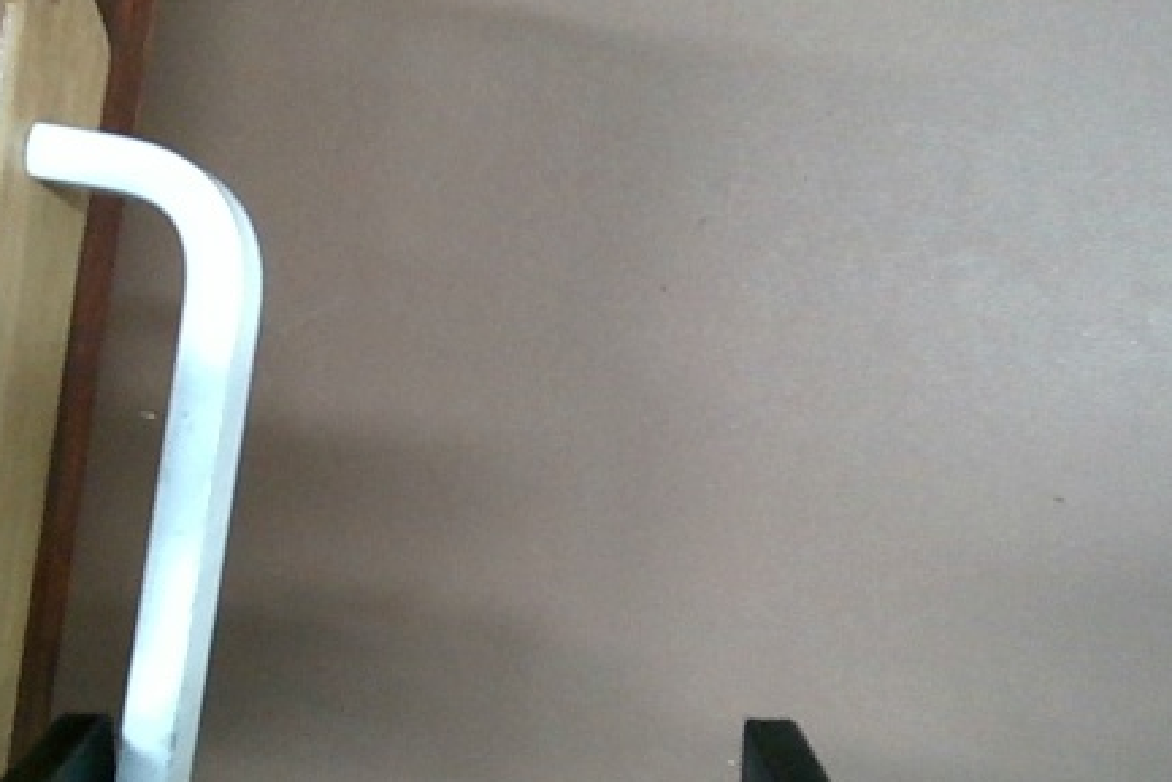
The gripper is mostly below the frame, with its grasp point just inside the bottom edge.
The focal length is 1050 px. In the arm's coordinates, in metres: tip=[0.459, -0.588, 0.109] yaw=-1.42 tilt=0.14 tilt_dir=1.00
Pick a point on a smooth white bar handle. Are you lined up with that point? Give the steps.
Smooth white bar handle: at (223, 258)
Spot straight below the gripper: (508, 606)
Error right in the picture: about -0.020 m
Error up in the picture: about 0.078 m
Picture right, in the arm's axes = (cos(yaw), sin(yaw)) = (cos(-1.42), sin(-1.42)) = (0.150, -0.989)
Picture up, in the arm's axes = (-sin(yaw), cos(yaw)) = (0.989, 0.150)
Move = error right * picture right + error up * picture up = -0.020 * (0.150, -0.989) + 0.078 * (0.989, 0.150) = (0.074, 0.031) m
Target = tip + move = (0.459, -0.588) + (0.074, 0.031) = (0.533, -0.557) m
Length of the move = sqrt(0.074^2 + 0.031^2) = 0.080 m
Lined up (within 0.02 m)? 0.080 >= 0.02, so no
